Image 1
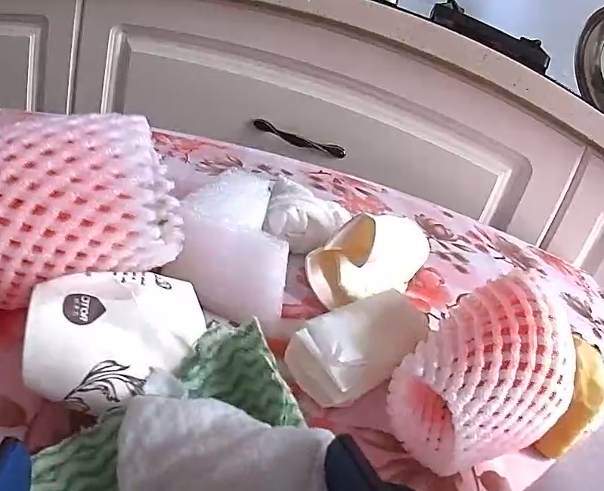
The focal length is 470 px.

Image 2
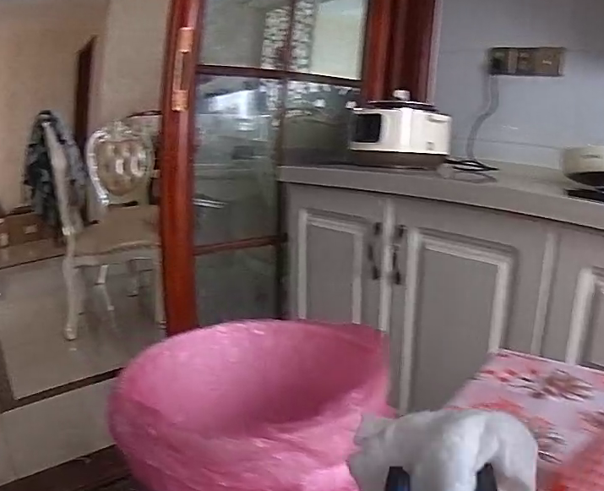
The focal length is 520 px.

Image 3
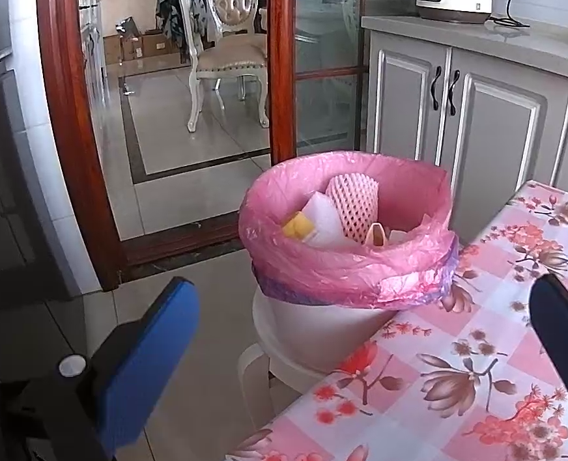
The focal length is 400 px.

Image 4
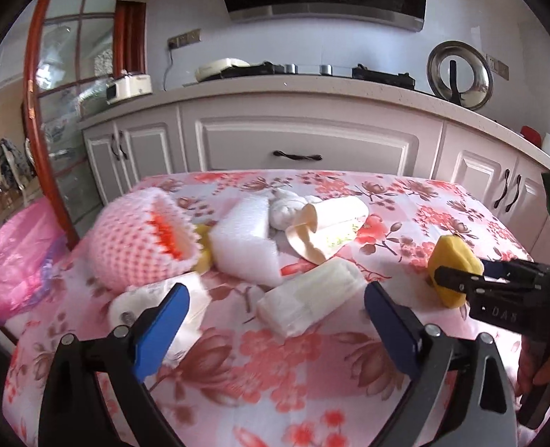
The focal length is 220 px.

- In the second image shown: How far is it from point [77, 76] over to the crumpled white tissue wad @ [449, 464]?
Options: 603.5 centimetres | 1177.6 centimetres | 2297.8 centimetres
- 603.5 centimetres
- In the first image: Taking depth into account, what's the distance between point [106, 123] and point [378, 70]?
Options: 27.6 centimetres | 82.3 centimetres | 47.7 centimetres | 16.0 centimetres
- 47.7 centimetres
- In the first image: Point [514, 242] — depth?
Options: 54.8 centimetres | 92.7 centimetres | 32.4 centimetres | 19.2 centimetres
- 54.8 centimetres
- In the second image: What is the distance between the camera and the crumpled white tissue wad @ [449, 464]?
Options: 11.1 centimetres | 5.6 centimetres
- 11.1 centimetres
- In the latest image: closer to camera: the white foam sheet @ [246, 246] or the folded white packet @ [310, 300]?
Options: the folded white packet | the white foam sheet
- the folded white packet
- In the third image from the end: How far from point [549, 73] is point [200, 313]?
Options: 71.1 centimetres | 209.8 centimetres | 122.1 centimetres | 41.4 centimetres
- 122.1 centimetres
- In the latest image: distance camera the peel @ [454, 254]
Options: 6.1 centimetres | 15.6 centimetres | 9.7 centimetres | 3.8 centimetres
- 15.6 centimetres
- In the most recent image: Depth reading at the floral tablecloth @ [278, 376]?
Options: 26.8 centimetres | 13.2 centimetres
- 13.2 centimetres
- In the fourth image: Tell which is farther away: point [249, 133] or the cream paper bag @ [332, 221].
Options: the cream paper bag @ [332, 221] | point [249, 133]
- point [249, 133]
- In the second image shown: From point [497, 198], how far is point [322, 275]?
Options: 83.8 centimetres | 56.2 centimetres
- 56.2 centimetres
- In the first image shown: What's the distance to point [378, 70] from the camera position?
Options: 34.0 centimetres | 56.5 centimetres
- 56.5 centimetres
